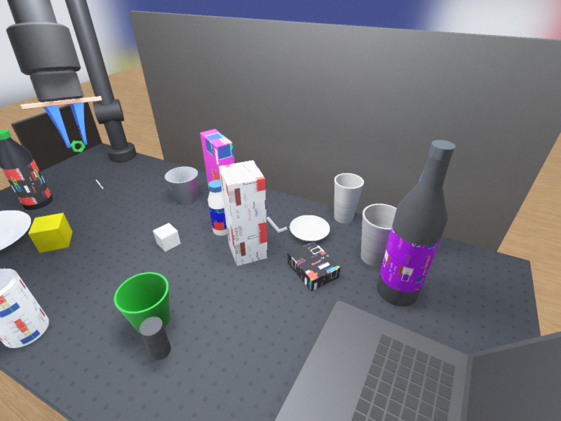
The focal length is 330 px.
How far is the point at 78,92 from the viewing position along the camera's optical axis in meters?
0.482

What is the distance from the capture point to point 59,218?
28.30 inches

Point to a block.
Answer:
(167, 237)

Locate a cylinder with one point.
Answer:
(155, 337)

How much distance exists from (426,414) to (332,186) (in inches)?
30.50

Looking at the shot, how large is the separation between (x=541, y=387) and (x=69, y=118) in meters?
2.813

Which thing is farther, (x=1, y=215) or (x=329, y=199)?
(x=329, y=199)

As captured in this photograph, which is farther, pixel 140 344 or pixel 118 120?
pixel 118 120

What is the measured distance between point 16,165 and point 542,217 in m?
2.877

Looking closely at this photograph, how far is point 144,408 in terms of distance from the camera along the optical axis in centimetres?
46.4

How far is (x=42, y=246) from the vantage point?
0.705 metres

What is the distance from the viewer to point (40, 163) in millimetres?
2266

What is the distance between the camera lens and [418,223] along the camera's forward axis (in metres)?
0.491

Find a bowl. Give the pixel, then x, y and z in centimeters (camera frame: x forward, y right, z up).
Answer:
(309,228), at (77.1, 6.8, -4.2)

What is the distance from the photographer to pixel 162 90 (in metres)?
1.245

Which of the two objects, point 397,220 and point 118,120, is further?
point 118,120

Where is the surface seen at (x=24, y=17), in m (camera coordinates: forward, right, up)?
(0.425, -0.328, 0.247)

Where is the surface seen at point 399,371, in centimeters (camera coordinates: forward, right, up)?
(49.2, 17.7, -23.9)

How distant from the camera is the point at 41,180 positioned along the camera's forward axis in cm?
82.7

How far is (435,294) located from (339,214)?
26.6 cm

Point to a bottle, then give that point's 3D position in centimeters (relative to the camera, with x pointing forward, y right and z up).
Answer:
[217,208], at (71.3, -13.6, 0.4)
